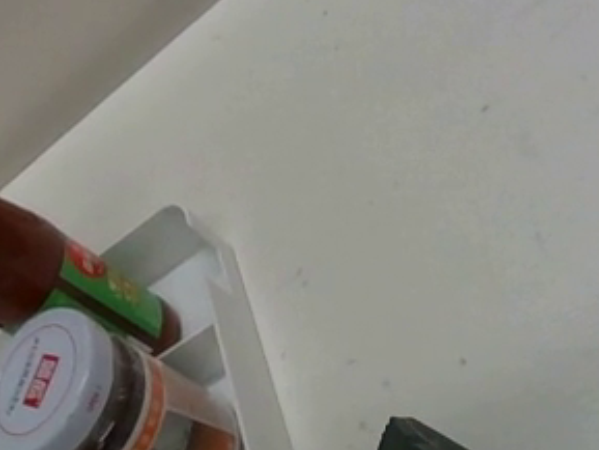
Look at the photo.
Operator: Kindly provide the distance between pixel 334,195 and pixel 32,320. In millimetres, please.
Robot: Roughly 156 millimetres
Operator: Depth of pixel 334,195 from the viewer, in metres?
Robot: Roughly 0.394 metres
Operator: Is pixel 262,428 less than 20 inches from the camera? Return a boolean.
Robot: True
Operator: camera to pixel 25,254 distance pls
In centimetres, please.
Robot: Roughly 32.6 centimetres
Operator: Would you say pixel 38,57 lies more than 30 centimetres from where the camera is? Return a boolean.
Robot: True
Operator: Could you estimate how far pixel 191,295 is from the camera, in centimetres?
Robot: Roughly 41.1 centimetres
